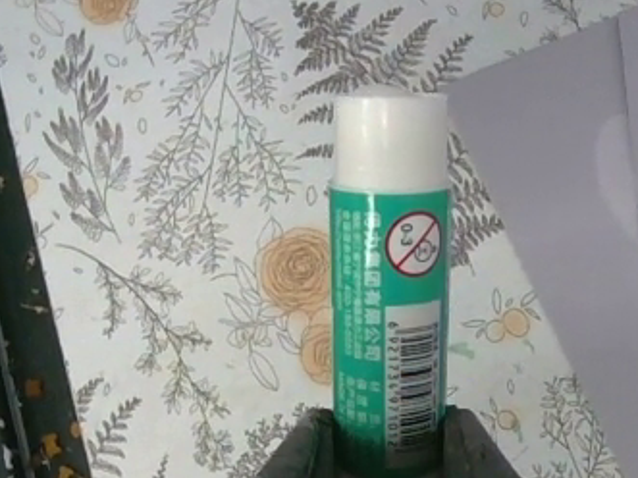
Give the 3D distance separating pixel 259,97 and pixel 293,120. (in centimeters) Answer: 2.1
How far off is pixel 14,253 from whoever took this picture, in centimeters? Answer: 40.3
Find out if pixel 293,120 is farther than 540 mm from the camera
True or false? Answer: False.
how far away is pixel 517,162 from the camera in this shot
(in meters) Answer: 0.383
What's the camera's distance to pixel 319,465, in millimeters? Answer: 119
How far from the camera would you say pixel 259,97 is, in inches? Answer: 16.2
